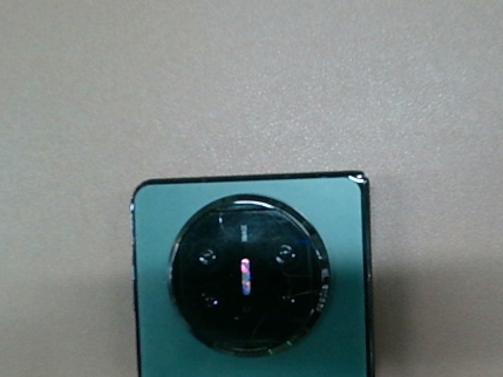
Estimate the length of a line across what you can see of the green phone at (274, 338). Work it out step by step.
Real span ≈ 6.8 cm
Endpoints: (139, 342), (371, 336)
Span in the image = sqrt((371 - 139)^2 + (342 - 336)^2) = 232 px
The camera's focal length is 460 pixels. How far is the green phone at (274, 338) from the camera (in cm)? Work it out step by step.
Depth = focal length * real span / span in the image = 460 * 6.8 / 232 = 13.5 cm
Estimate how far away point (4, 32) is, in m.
0.15
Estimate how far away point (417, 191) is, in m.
0.14
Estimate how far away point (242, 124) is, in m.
0.14
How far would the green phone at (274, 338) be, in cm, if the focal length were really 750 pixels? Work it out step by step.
Depth = focal length * real span / span in the image = 750 * 6.8 / 232 = 22.0 cm
